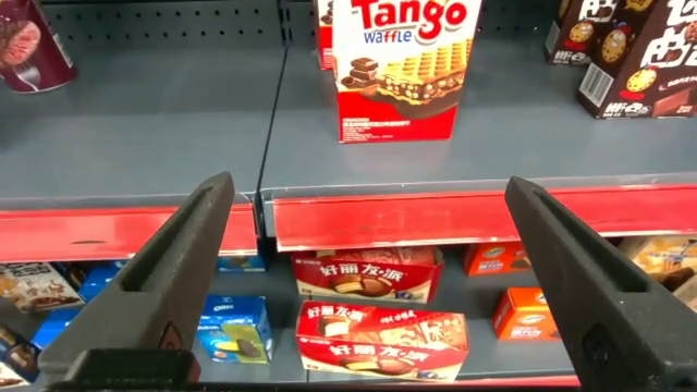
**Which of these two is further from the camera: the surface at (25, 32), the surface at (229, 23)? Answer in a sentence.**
Of the surface at (25, 32) and the surface at (229, 23), the one farther from the camera is the surface at (229, 23).

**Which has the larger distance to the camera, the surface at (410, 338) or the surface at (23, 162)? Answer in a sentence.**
For the surface at (410, 338) versus the surface at (23, 162), the deeper object is the surface at (410, 338).

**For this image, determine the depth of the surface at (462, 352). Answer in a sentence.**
In this image, the depth of the surface at (462, 352) is roughly 19.1 inches.

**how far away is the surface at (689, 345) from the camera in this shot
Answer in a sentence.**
Looking through the camera, the surface at (689, 345) is about 2.5 inches away.

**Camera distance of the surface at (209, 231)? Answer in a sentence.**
The distance between the lens and the surface at (209, 231) is 4.0 inches.

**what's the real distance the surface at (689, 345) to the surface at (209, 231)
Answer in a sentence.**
The distance separating the surface at (689, 345) and the surface at (209, 231) is roughly 4.3 inches.

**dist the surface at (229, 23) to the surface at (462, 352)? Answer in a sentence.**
Measured point to point, the surface at (229, 23) and the surface at (462, 352) are 21.1 inches apart.

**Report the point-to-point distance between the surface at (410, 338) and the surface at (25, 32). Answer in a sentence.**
The distance of the surface at (410, 338) from the surface at (25, 32) is about 22.0 inches.

